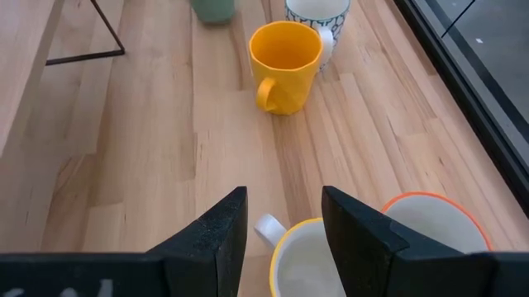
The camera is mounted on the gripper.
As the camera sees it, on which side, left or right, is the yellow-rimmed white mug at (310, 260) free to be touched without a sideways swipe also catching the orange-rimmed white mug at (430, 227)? Left.
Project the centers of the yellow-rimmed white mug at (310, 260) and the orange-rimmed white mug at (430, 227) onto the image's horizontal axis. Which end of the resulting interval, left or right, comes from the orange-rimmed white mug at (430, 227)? Right.
